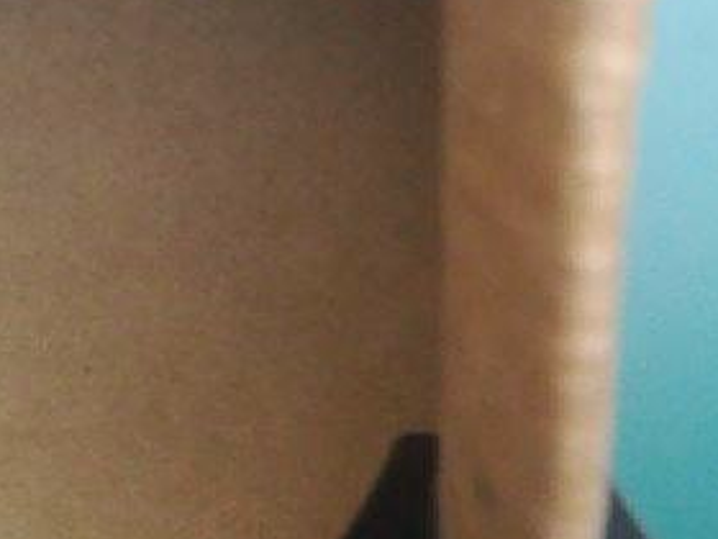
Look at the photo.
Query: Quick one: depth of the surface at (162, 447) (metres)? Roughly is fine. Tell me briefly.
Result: Roughly 0.17 meters.
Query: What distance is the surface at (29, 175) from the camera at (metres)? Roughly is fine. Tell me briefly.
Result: Looks like 0.16 meters.
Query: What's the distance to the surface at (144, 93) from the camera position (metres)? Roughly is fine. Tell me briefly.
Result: Looks like 0.16 meters.
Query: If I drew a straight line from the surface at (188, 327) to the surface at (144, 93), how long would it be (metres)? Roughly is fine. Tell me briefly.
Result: Just about 0.03 meters.
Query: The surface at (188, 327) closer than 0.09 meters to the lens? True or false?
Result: False
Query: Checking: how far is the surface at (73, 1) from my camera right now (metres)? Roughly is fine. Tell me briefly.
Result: Close to 0.15 meters.
